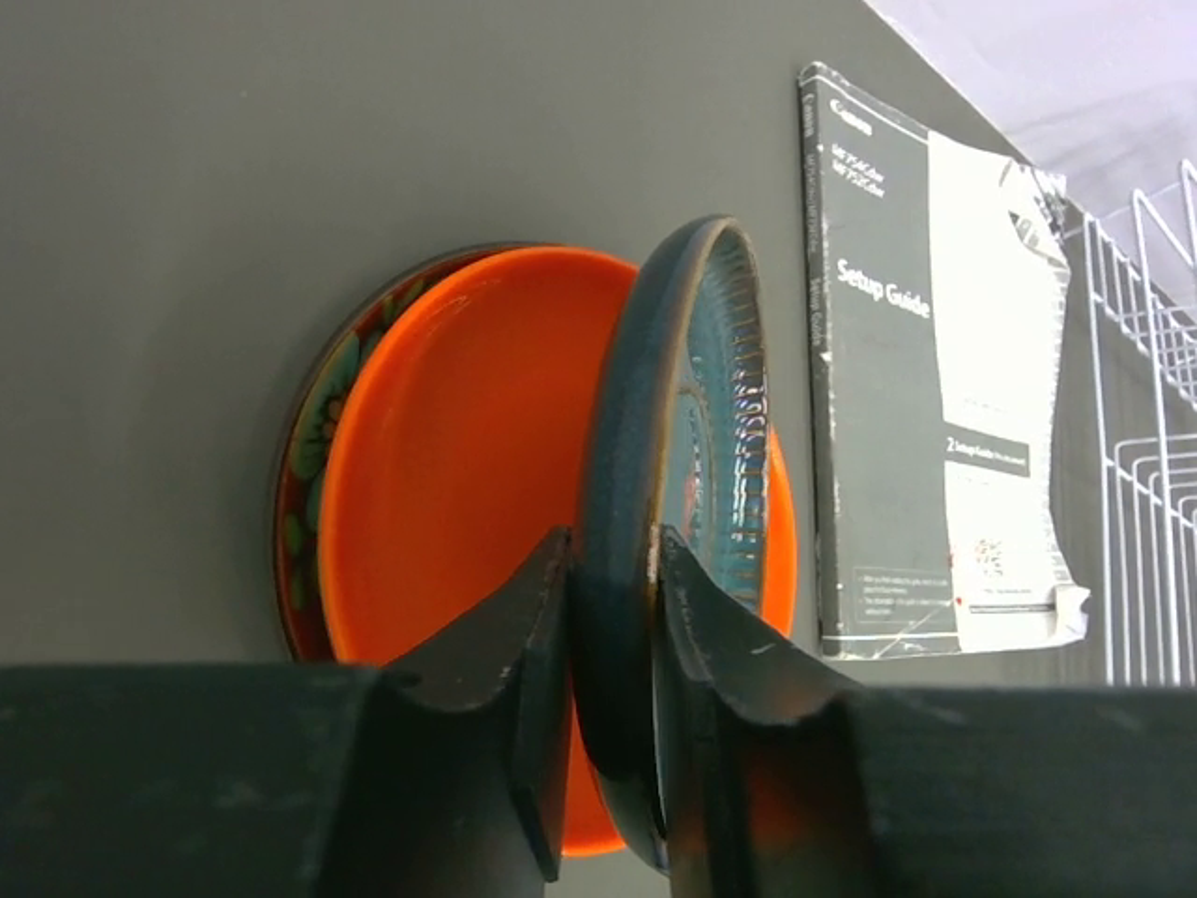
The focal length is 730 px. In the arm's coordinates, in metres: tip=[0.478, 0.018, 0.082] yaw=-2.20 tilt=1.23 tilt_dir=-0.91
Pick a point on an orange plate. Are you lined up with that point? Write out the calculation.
Orange plate: at (455, 459)
Going straight down, the gripper lands at: (480, 566)
Error right in the picture ≈ -0.017 m
Error up in the picture ≈ 0.022 m
Picture right, in the arm's axes = (cos(yaw), sin(yaw)) = (cos(-2.20), sin(-2.20)) = (-0.589, -0.808)
Picture up, in the arm's axes = (-sin(yaw), cos(yaw)) = (0.808, -0.589)
Move = error right · picture right + error up · picture up = -0.017 · (-0.589, -0.808) + 0.022 · (0.808, -0.589) = (0.028, 0.001) m
New position = tip + move = (0.478, 0.018) + (0.028, 0.001) = (0.506, 0.019) m
Length of the move = √(0.028² + 0.001²) = 0.028 m
Lined up (within 0.02 m)? 0.028 ≥ 0.02, so no
